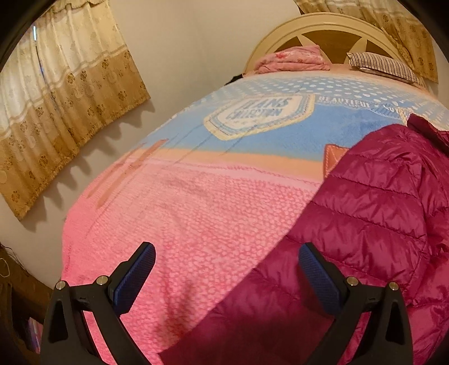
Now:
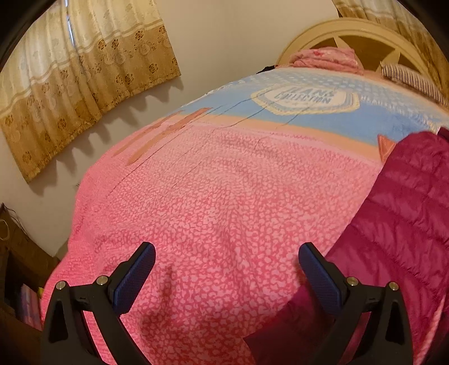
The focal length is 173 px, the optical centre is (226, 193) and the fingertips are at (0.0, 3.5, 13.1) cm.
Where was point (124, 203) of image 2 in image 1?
[95, 246]
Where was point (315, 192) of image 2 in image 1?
[233, 232]
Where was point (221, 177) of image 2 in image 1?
[159, 221]
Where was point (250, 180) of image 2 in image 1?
[179, 224]
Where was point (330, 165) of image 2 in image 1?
[257, 199]
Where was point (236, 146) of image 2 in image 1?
[176, 187]
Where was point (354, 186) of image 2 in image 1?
[279, 220]
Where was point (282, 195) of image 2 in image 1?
[200, 239]
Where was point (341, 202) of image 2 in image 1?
[258, 241]
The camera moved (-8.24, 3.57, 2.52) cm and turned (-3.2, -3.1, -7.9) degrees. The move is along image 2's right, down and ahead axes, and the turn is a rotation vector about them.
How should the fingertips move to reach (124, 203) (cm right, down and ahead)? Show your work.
Same point in image 1: (95, 246)
Lens distortion: too large to triangulate
Depth ≈ 23.3 cm
Right of the camera ≈ -15.6 cm
Down from the camera ≈ 1.6 cm
From the fingertips = (right, down, depth) − fingertips = (-15.6, 1.6, 23.3) − (0.0, 3.5, 13.1) = (-15.6, -1.9, 10.2) cm
Would the fingertips close on that exact spot? no
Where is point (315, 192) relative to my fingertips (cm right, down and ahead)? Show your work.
Same point in image 1: (233, 232)
Lens distortion: too large to triangulate
Depth ≈ 16.6 cm
Right of the camera ≈ 9.4 cm
Down from the camera ≈ -0.1 cm
From the fingertips = (right, down, depth) − fingertips = (9.4, -0.1, 16.6) − (0.0, 3.5, 13.1) = (9.4, -3.6, 3.5) cm
Would the fingertips close on that exact spot? no
